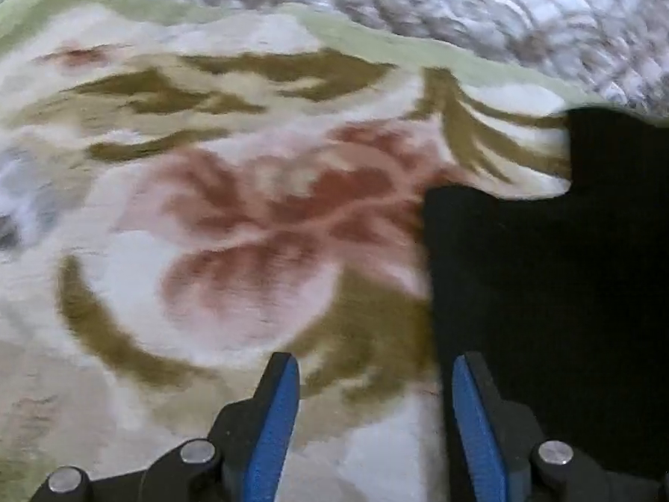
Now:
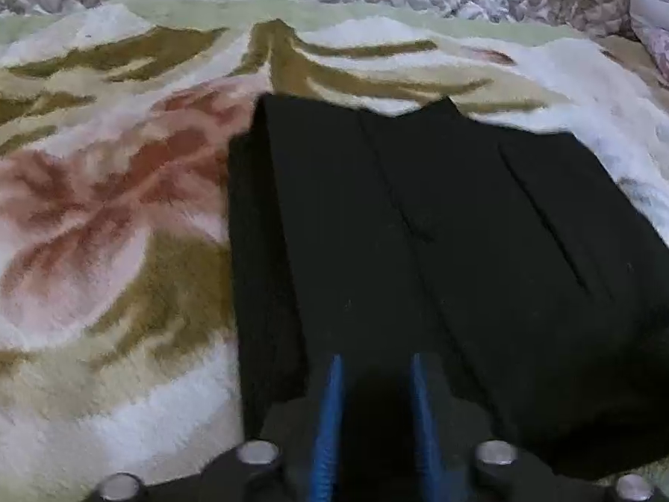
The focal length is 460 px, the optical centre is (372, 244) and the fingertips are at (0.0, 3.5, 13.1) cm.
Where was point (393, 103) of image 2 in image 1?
[550, 179]
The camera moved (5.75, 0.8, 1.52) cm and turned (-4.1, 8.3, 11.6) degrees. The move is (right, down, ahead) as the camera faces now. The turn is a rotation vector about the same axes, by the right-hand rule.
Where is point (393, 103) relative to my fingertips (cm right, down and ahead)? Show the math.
Match in image 1: (550, 179)
Lens distortion: too large to triangulate
Estimated depth ≈ 31.3 cm
Right of the camera ≈ 1.5 cm
Down from the camera ≈ -10.0 cm
From the fingertips = (right, down, depth) - fingertips = (1.5, -10.0, 31.3) - (0.0, 3.5, 13.1) = (1.5, -13.5, 18.2) cm
Between the fingers? no
